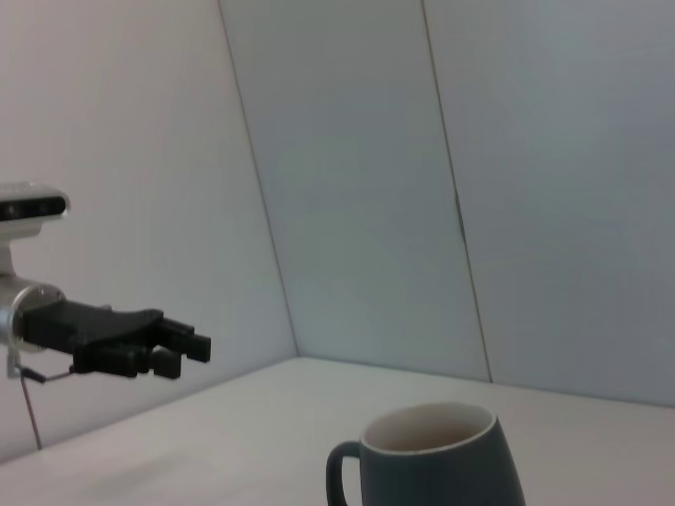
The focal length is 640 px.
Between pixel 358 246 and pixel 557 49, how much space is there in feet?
1.182

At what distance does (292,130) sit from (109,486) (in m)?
0.500

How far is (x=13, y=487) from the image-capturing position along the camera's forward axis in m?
0.687

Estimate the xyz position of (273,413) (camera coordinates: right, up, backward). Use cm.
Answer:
(-8.4, -18.9, -75.7)

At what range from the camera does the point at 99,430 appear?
2.742 ft

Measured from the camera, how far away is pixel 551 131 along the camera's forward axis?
575 millimetres

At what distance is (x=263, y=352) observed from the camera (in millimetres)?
986

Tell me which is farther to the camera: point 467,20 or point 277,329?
point 277,329

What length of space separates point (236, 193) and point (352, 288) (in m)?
0.253

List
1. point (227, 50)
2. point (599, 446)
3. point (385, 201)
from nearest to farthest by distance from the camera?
1. point (599, 446)
2. point (385, 201)
3. point (227, 50)

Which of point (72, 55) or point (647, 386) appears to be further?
point (72, 55)

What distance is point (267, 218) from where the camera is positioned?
99.2 cm

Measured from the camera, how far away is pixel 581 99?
0.546 meters

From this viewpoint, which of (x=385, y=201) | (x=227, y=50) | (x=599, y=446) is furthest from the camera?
(x=227, y=50)

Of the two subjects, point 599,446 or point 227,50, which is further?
point 227,50

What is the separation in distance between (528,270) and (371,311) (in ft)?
0.855

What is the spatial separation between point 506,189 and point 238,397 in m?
0.456

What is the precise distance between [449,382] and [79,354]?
41.5 centimetres

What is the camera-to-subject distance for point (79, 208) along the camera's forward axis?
848 mm

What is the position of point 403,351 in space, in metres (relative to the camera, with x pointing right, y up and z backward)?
(0.074, -0.122, -0.803)

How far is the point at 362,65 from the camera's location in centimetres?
75.1

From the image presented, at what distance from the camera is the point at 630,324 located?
21.93 inches

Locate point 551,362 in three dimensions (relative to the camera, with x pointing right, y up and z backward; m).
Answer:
(0.203, -0.106, -0.633)
